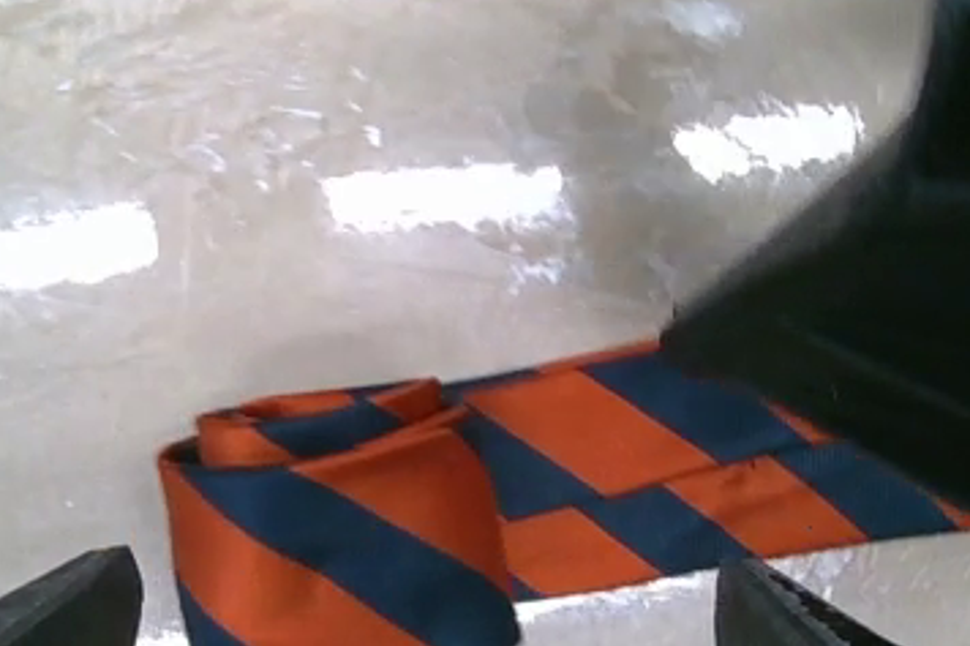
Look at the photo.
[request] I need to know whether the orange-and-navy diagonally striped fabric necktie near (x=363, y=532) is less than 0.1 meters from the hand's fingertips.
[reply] Yes.
